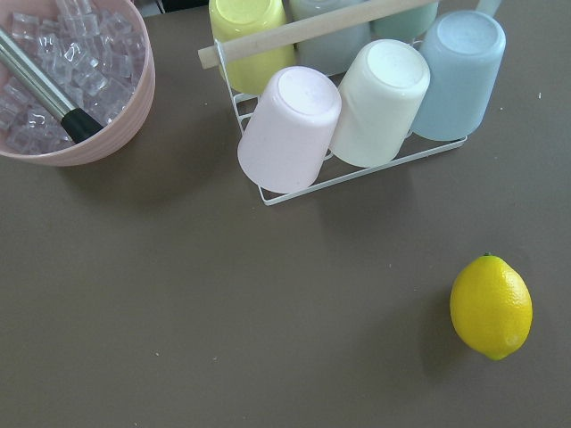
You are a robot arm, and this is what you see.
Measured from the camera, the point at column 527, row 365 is 15.5 inches away.
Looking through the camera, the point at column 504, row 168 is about 17.5 inches away.
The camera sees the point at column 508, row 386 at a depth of 15.3 inches.
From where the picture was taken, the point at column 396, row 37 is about 15.0 inches away.
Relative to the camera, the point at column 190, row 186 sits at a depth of 18.0 inches.
